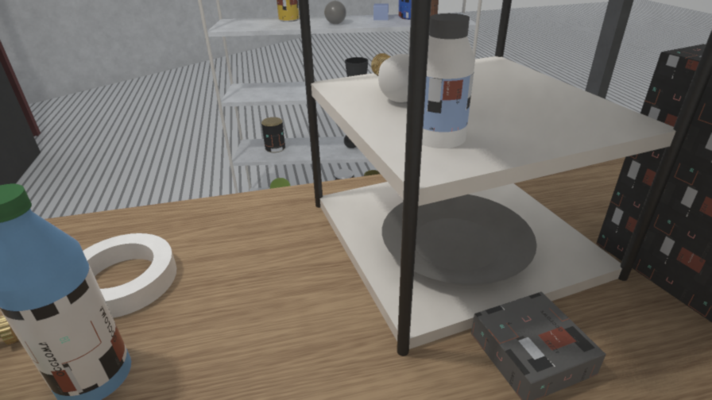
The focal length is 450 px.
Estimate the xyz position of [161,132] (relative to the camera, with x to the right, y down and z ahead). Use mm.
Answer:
(-1015, -351, 2358)

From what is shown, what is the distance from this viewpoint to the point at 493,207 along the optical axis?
0.564 m

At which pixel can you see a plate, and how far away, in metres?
[465,240], 0.529 metres

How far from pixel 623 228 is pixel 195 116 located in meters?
2.416

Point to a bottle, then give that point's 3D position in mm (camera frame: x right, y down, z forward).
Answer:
[448, 81], at (72, -92, 351)

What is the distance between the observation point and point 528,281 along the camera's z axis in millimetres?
475

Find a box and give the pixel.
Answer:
[536,346]

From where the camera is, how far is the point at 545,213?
57.8 cm

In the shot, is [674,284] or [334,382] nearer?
[334,382]

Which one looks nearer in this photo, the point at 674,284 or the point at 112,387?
the point at 112,387

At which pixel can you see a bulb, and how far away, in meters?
[392, 75], 0.445 meters

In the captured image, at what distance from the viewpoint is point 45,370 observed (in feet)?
1.169

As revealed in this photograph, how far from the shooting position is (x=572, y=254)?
51.0cm

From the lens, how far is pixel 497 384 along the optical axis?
0.390m

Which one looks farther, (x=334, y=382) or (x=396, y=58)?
(x=396, y=58)

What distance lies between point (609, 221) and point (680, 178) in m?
0.100

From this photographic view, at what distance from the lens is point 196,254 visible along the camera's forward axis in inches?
21.59

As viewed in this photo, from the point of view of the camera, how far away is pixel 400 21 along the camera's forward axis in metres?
1.393

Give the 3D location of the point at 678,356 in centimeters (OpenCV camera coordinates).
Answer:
(29.3, 14.3, 41.0)

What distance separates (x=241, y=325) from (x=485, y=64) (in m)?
0.431

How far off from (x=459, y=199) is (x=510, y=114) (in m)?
0.164
